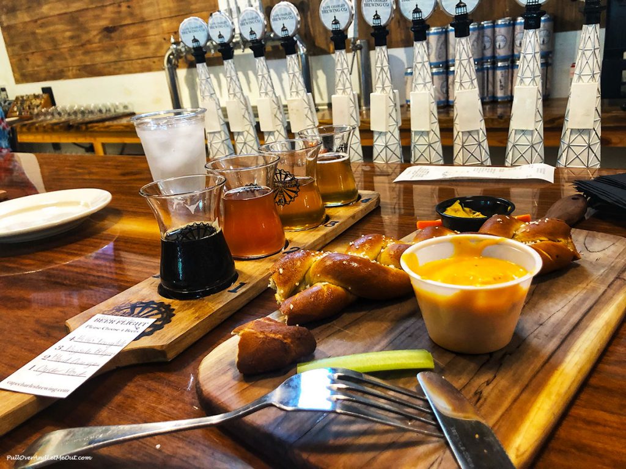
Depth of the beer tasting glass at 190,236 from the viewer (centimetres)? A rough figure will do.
57
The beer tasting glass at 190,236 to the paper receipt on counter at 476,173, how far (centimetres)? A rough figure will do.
37
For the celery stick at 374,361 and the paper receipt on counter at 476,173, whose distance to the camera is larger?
paper receipt on counter
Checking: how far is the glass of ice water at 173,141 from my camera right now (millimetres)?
768
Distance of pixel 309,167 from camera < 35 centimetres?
no
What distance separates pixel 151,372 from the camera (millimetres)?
513
